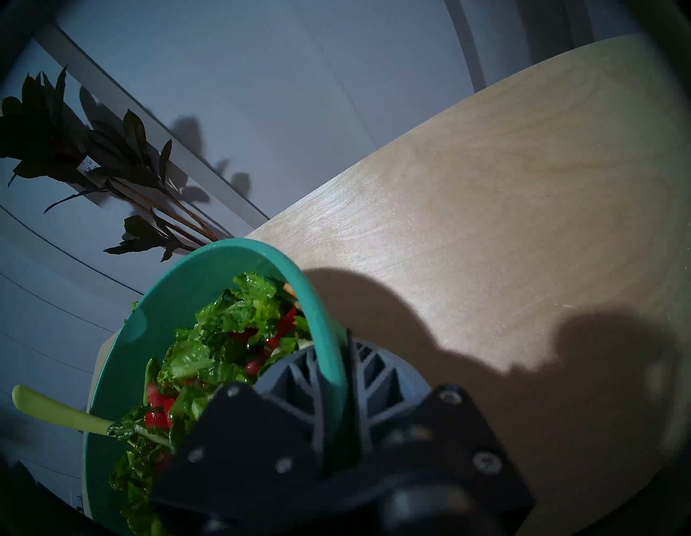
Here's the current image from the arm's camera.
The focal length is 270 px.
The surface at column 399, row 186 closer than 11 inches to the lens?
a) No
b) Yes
b

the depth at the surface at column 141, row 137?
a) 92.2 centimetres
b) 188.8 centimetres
a

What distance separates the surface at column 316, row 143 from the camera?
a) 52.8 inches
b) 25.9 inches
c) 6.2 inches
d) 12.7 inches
a

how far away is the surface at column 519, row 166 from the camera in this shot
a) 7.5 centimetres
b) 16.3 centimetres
b

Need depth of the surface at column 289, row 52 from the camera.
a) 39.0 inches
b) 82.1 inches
a

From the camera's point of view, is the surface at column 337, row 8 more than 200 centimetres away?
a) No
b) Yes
a

